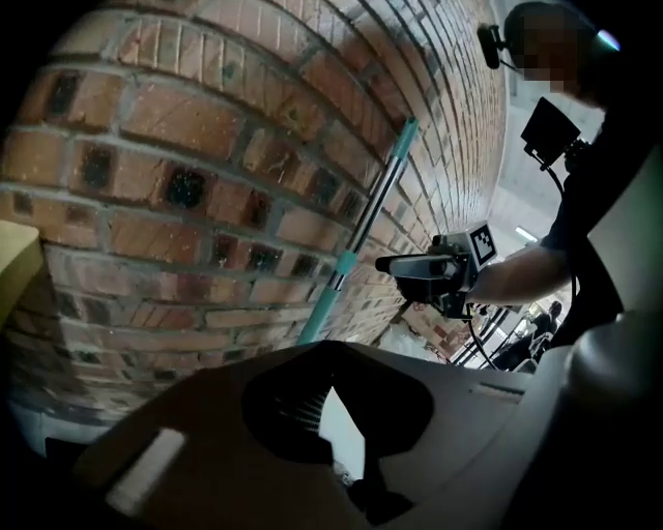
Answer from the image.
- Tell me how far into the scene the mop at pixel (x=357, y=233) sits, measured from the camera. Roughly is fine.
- Approximately 23 centimetres.
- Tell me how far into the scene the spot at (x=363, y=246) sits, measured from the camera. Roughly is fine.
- Approximately 33 centimetres.
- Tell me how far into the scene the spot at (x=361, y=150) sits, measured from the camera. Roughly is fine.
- Approximately 19 centimetres.
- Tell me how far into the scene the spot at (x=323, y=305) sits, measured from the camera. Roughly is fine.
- Approximately 24 centimetres.
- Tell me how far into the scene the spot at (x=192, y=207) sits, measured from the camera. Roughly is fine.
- Approximately 12 centimetres.
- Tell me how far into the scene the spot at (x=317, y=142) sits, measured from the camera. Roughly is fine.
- Approximately 16 centimetres.
